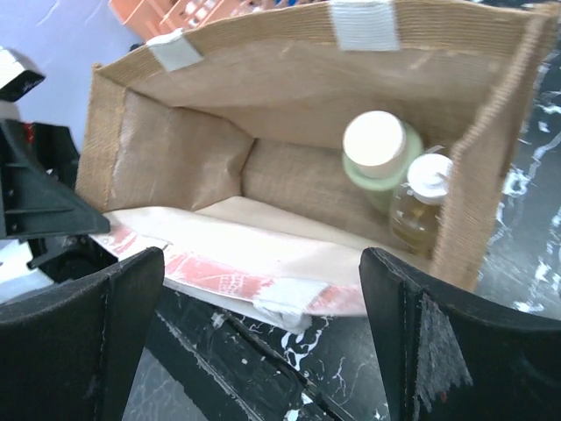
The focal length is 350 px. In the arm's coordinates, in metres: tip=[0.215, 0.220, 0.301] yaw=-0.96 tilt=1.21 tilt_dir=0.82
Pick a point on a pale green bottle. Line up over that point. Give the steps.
Pale green bottle: at (382, 145)
Spot straight below the gripper: (386, 287)
Gap right in the image ≈ 0.035 m
Gap up in the image ≈ 0.100 m
Image right, in the arm's axes = (cos(yaw), sin(yaw)) = (cos(-0.96), sin(-0.96)) = (0.574, -0.819)
Image up, in the arm's axes = (-sin(yaw), cos(yaw)) = (0.819, 0.574)
Move = gap right · image right + gap up · image up = 0.035 · (0.574, -0.819) + 0.100 · (0.819, 0.574) = (0.102, 0.029) m
Goal = tip + move = (0.215, 0.220) + (0.102, 0.029) = (0.317, 0.249) m
Distance to move = √(0.102² + 0.029²) = 0.106 m
Already lined up (within 0.02 m)? 0.106 ≥ 0.02, so no
